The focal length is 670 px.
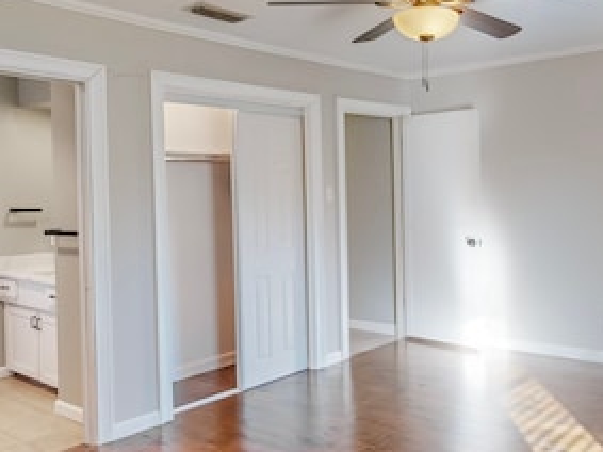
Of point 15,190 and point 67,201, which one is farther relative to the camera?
point 15,190

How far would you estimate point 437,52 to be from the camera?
4988 mm

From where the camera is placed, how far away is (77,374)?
4.29 m

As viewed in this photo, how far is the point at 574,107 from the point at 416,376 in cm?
233

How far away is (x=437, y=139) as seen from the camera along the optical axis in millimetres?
5681

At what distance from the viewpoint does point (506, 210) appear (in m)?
5.29

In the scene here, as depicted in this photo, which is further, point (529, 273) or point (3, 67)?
point (529, 273)

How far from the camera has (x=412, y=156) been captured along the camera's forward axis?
19.3 feet

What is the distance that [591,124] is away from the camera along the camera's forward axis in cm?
478

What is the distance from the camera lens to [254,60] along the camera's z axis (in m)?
4.61

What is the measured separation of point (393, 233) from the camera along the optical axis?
6.02m

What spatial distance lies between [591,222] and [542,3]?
1.92 meters

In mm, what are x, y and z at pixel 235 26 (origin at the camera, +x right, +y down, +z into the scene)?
(-394, -1242, 4159)

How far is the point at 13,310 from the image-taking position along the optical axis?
17.2 feet

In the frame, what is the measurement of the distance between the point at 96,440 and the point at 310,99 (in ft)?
8.73

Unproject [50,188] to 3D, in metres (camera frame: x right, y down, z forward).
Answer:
(-2.04, -0.32, 5.78)

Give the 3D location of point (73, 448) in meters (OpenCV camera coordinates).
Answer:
(-1.21, 1.20, 3.86)

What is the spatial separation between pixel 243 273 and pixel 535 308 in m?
2.32

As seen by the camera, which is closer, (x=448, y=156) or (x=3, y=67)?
(x=3, y=67)

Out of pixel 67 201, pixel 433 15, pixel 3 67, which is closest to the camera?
pixel 433 15

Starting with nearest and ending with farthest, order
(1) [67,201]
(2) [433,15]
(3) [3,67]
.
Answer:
1. (2) [433,15]
2. (3) [3,67]
3. (1) [67,201]

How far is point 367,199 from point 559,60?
2.16 meters

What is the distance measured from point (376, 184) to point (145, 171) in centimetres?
267
